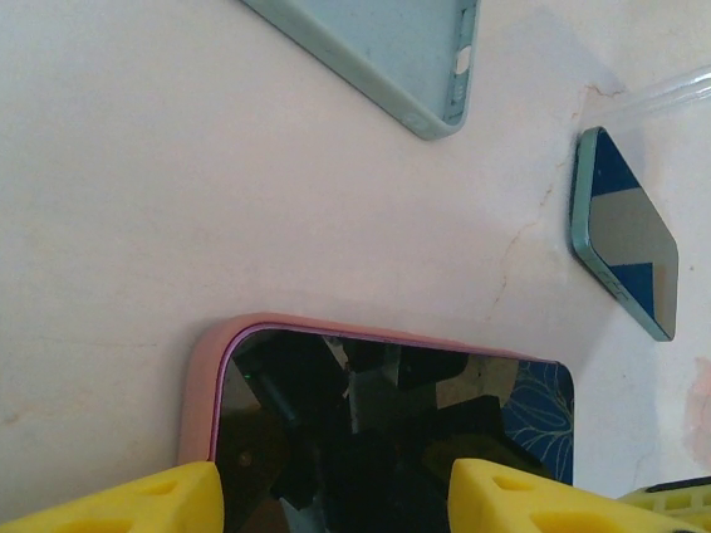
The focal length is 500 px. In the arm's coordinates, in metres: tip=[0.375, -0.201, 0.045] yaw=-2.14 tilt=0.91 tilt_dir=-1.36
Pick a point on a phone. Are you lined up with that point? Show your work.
Phone: pixel (622, 241)
Where the gripper would land if it went straight down: (281, 472)
Gap right in the image ≈ 0.217 m
Gap up in the image ≈ 0.086 m
Image right, in the arm's axes = (cos(yaw), sin(yaw)) = (cos(-2.14), sin(-2.14)) = (-0.539, -0.842)
Image up, in the arm's axes = (-sin(yaw), cos(yaw)) = (0.842, -0.539)
Move = gap right * image right + gap up * image up = 0.217 * (-0.539, -0.842) + 0.086 * (0.842, -0.539) = (-0.045, -0.229) m
Target = tip + move = (0.375, -0.201) + (-0.045, -0.229) = (0.330, -0.430) m
Distance to move = sqrt((-0.045)^2 + (-0.229)^2) = 0.233 m
Lined up (within 0.02 m)? 0.233 >= 0.02, so no
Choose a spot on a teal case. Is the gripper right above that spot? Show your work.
Teal case: pixel (405, 50)
Where the gripper would land if it went straight down: (281, 472)
Gap right in the image ≈ 0.052 m
Gap up in the image ≈ 0.125 m
Image right, in the arm's axes = (cos(yaw), sin(yaw)) = (cos(-2.14), sin(-2.14)) = (-0.539, -0.842)
Image up, in the arm's axes = (-sin(yaw), cos(yaw)) = (0.842, -0.539)
Move = gap right * image right + gap up * image up = 0.052 * (-0.539, -0.842) + 0.125 * (0.842, -0.539) = (0.077, -0.111) m
Target = tip + move = (0.375, -0.201) + (0.077, -0.111) = (0.452, -0.312) m
Distance to move = sqrt(0.077^2 + (-0.111)^2) = 0.135 m
Lined up (within 0.02 m)? 0.135 >= 0.02, so no
